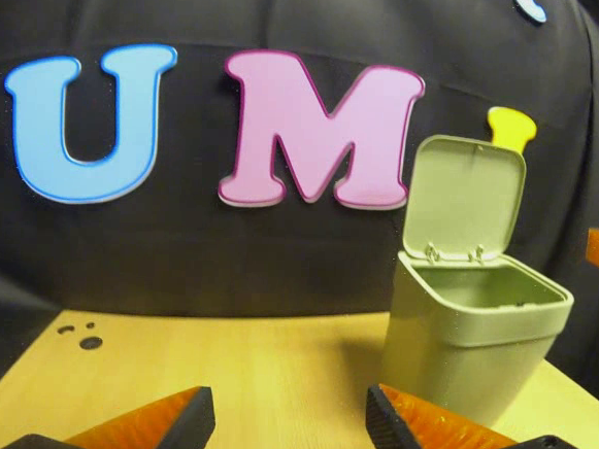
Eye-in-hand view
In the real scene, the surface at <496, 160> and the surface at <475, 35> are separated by 35.2 cm, point to point.
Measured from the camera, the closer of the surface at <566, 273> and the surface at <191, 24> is the surface at <191, 24>.
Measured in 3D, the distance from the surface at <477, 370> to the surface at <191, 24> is 67.1 cm.
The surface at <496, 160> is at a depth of 42.7 cm.
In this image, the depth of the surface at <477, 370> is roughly 29.5 cm.
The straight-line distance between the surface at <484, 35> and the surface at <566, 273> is 75.2 cm.
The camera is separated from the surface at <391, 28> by 48.3 cm.
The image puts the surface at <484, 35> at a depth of 50.2 cm.
